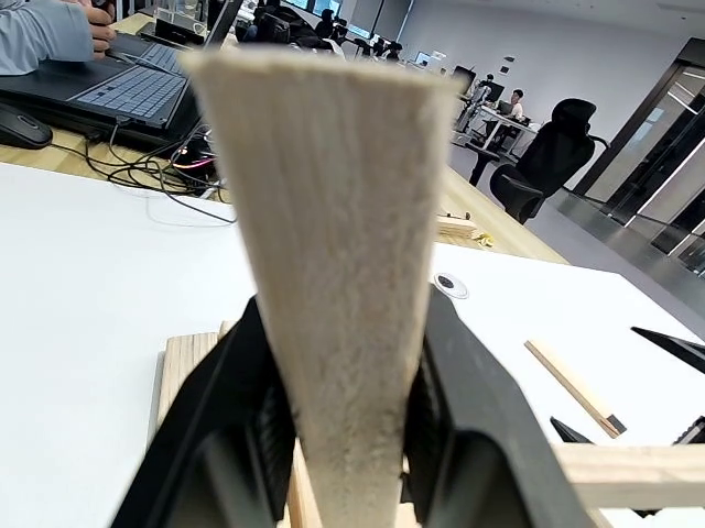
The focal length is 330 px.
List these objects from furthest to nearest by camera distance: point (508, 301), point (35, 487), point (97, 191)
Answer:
1. point (508, 301)
2. point (97, 191)
3. point (35, 487)

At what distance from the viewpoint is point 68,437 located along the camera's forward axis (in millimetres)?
202

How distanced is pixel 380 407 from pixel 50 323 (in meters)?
0.302

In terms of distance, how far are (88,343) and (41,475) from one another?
0.309ft

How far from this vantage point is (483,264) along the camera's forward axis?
23.81 inches

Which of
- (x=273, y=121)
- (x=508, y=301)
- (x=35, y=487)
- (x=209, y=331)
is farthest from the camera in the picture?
(x=508, y=301)

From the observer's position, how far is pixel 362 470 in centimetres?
7.2

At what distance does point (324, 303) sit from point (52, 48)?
74.2cm

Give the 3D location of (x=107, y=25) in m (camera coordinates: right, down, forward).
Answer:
(-0.434, -0.442, 0.587)

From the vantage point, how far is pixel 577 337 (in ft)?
1.687

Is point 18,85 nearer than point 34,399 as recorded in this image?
No

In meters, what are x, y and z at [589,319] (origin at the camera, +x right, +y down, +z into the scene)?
(0.417, 0.083, 0.579)

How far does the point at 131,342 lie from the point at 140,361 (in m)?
0.020

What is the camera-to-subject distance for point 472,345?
6.3cm

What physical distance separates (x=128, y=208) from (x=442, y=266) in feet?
1.456

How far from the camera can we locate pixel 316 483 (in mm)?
74

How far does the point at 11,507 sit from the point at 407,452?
0.757 feet

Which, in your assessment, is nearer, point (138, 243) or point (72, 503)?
point (72, 503)

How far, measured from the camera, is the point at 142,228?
0.372m

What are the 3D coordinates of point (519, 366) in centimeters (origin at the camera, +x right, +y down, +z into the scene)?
(20.9, 11.7, 41.0)

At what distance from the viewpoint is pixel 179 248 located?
1.207ft

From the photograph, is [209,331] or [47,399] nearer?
[47,399]

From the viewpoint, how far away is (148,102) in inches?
22.03
